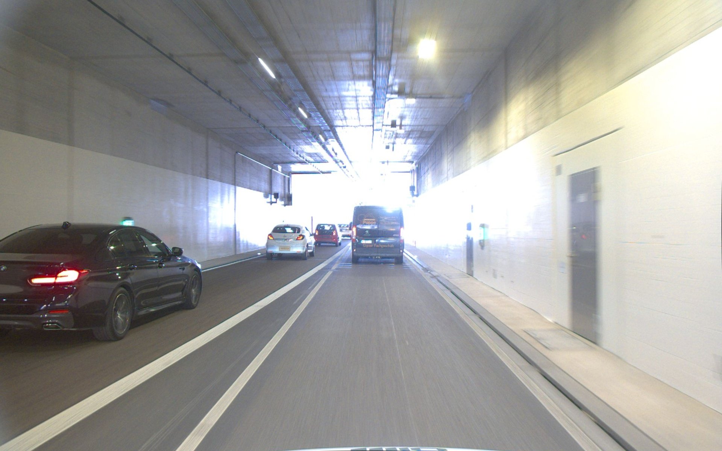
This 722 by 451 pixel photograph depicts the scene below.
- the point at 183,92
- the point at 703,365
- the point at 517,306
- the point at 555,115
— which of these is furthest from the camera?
the point at 183,92

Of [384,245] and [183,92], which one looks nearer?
[183,92]

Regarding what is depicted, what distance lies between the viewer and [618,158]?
23.7ft

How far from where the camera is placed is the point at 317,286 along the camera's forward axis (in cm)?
1508

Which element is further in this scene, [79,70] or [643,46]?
[79,70]

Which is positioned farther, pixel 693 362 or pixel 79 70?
pixel 79 70

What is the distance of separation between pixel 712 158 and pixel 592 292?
10.6 feet

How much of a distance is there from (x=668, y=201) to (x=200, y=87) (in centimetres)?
1324

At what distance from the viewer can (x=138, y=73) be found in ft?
48.0

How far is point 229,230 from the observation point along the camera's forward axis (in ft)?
87.1

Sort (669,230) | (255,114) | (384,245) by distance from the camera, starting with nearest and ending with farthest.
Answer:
(669,230), (255,114), (384,245)

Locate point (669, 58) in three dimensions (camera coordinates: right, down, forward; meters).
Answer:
(2.94, -1.52, 5.91)

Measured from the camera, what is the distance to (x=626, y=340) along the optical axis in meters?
7.04

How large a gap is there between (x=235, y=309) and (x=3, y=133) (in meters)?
5.23

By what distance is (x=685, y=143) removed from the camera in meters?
5.63

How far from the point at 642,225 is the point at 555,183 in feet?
10.0

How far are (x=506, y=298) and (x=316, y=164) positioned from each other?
2752 centimetres

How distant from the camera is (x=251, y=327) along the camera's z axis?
30.4ft

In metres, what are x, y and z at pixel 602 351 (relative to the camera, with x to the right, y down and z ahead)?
(2.87, 1.50, 7.40)

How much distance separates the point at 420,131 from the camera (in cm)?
2491

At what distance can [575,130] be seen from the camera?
8.69 m

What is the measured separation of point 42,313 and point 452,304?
24.8 feet

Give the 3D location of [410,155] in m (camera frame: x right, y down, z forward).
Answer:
(2.43, -3.52, 33.60)
